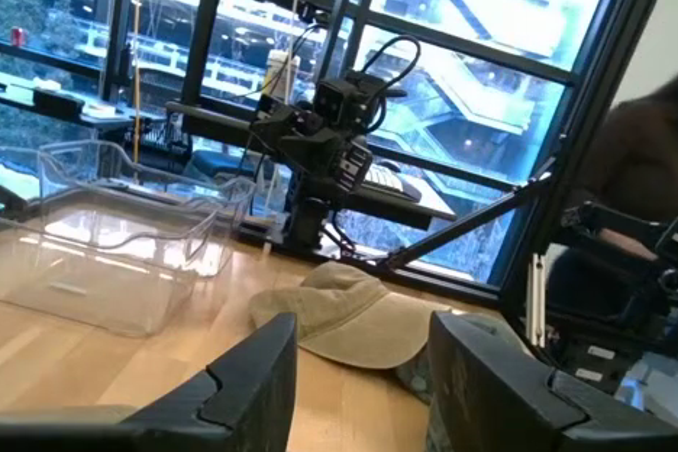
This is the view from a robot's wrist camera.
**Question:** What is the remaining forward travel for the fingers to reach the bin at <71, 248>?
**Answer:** 29.9 centimeters

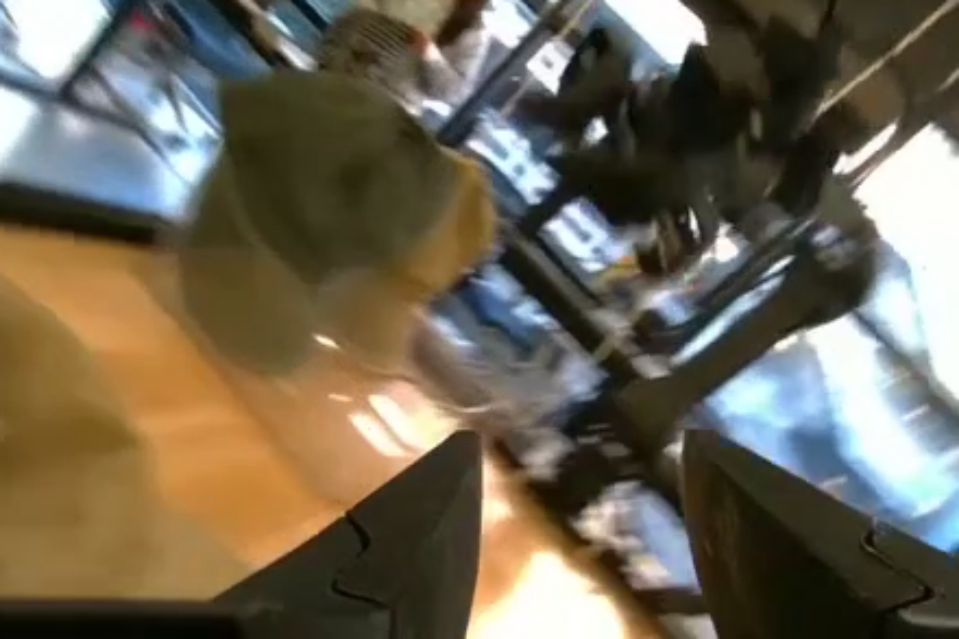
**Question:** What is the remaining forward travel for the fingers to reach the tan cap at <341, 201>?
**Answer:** 36.8 centimeters

